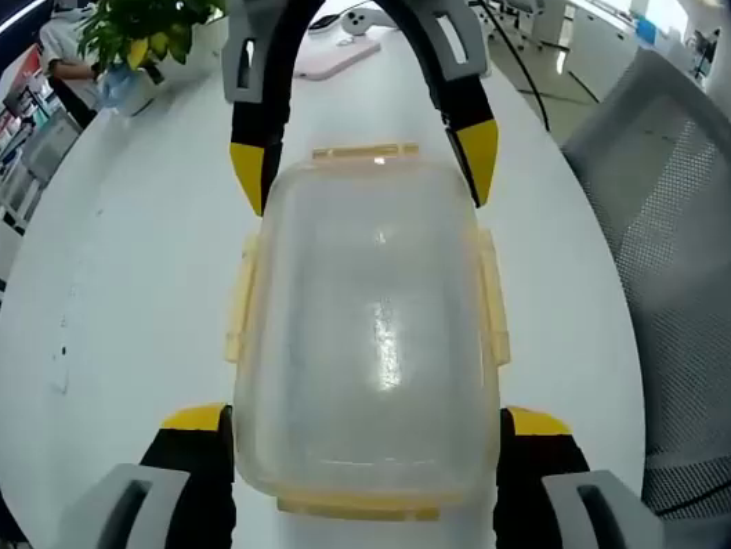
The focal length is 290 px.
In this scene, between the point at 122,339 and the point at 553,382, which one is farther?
the point at 122,339

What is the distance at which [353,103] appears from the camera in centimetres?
30.2

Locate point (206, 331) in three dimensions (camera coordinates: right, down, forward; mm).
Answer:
(-122, 43, 198)

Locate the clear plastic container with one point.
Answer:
(368,333)

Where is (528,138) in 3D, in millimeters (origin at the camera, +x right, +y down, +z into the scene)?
(175, -146, 254)

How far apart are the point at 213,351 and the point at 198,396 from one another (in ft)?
0.12

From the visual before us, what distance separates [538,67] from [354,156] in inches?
113.65

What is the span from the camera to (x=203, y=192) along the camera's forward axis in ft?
0.87

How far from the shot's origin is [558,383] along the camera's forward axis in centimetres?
15.6

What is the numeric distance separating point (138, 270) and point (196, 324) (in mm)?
112

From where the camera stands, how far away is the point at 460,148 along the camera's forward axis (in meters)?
0.12

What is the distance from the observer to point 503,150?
0.814 ft

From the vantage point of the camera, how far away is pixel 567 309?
17.7 cm

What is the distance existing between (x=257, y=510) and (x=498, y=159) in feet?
1.14

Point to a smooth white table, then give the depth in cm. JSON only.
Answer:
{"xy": [126, 264], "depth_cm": 24.0}

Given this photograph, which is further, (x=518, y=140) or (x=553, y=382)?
(x=518, y=140)

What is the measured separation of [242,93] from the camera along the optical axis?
0.370 feet

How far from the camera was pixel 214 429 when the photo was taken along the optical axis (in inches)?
3.22

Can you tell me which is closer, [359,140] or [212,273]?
[212,273]
